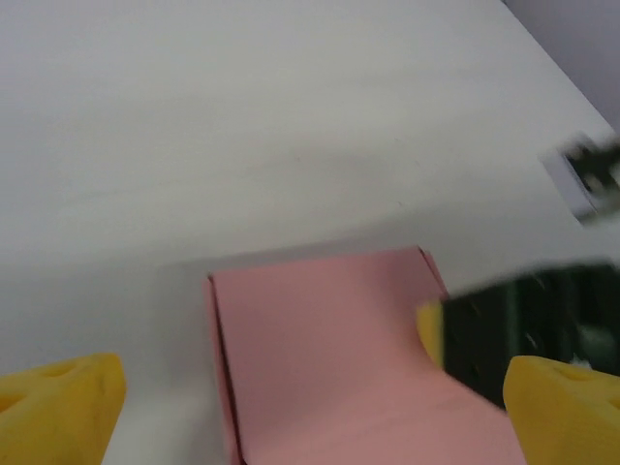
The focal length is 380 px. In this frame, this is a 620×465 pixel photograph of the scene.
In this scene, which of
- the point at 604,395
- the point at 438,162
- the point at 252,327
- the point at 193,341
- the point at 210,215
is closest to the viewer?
the point at 604,395

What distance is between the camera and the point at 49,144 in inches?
10.55

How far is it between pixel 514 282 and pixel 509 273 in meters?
0.201

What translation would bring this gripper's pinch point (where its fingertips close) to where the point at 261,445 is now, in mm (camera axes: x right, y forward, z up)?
(-23, 85, -65)

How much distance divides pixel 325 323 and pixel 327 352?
16 mm

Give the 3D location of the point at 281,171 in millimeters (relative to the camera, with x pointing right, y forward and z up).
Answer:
(-21, 313, 50)

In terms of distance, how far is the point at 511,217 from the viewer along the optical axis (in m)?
0.364

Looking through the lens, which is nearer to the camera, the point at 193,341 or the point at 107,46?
the point at 193,341

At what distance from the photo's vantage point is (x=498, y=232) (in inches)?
13.75

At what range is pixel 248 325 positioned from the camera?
20.3 centimetres

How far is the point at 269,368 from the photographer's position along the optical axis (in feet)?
0.636

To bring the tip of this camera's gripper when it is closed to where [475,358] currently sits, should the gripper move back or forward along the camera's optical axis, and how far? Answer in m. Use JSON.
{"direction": "forward", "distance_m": 0.069}

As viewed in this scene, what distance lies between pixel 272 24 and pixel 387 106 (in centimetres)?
15.1

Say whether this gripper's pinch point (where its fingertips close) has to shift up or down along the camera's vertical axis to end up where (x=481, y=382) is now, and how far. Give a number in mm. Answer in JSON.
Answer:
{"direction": "down", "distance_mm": 29}

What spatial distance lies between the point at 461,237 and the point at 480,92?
219mm

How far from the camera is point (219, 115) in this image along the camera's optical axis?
0.323 metres

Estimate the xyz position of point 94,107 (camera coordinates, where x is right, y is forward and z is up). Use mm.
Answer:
(-165, 293, 98)

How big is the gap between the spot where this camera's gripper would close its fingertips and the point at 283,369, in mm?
109

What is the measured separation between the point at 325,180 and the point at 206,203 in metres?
0.102

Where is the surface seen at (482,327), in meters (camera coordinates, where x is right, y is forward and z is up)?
(0.075, 0.161, -0.041)

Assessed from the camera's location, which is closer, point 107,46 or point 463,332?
point 463,332

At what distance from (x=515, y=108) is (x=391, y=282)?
346 millimetres

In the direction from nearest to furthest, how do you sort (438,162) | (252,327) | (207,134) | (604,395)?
(604,395)
(252,327)
(207,134)
(438,162)

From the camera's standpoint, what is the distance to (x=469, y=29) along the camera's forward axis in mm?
518

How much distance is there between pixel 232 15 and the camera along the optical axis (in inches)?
15.46

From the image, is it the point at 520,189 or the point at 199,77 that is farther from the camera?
the point at 520,189

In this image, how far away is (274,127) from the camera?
33.5 cm
